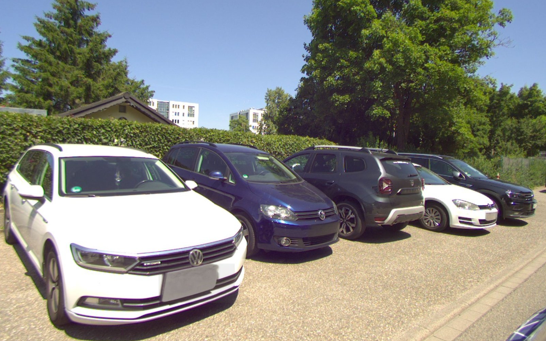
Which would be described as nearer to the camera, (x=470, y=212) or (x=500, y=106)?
(x=470, y=212)

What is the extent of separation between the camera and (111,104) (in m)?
10.4

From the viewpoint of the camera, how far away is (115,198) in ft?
10.6

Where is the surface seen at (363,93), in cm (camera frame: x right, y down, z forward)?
(455, -378, 1747)

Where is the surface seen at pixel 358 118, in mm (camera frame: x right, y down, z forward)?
(5284, -3094, 21427)

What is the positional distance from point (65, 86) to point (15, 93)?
12.2ft

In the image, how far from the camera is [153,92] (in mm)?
29258

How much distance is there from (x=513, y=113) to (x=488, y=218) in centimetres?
6123

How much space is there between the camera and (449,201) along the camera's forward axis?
7488 millimetres

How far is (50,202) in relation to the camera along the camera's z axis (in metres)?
3.17

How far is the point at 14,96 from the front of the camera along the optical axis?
17.2 m

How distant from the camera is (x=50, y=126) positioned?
7.07 m

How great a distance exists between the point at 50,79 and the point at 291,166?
17.7 metres

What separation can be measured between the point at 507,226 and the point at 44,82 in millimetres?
21090

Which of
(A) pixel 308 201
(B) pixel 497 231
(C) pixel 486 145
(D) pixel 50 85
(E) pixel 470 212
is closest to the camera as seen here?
(A) pixel 308 201

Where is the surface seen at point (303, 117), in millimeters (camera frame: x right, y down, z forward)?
(2205, -3713, 24951)

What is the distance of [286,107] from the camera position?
86.4 ft

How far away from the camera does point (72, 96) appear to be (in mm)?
18046

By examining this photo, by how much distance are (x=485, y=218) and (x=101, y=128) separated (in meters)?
8.88

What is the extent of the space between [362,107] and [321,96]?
3409 millimetres

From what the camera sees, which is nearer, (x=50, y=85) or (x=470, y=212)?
(x=470, y=212)

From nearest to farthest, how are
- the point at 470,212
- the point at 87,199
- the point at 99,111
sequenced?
the point at 87,199 → the point at 470,212 → the point at 99,111
